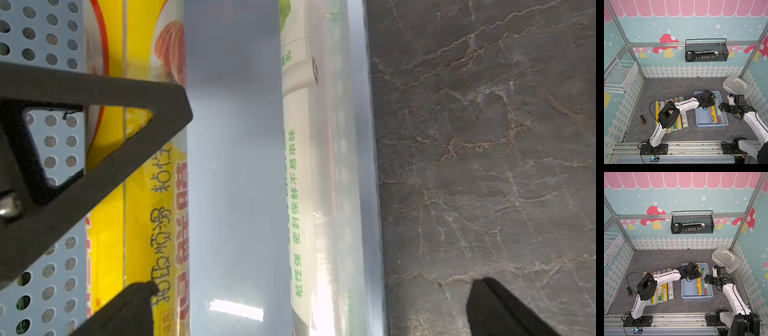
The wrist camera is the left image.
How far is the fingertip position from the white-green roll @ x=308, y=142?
Roughly 8 cm.

